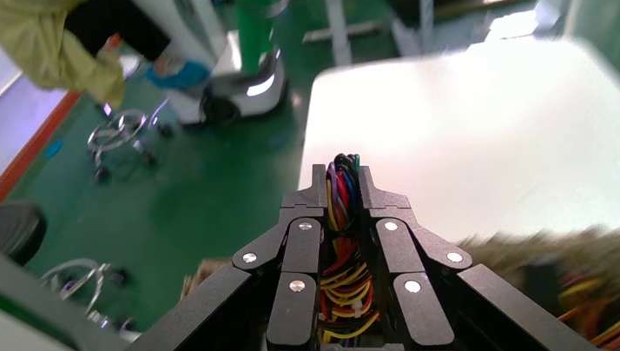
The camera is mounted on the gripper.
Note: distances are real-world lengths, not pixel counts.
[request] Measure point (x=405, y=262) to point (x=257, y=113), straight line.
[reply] 204.3 cm
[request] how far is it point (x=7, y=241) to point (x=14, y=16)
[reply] 95.4 cm
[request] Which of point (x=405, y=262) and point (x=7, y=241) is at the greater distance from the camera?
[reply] Point (x=7, y=241)
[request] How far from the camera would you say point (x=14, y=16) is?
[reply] 147.1 cm
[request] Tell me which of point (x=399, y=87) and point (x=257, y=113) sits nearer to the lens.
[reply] Point (x=399, y=87)
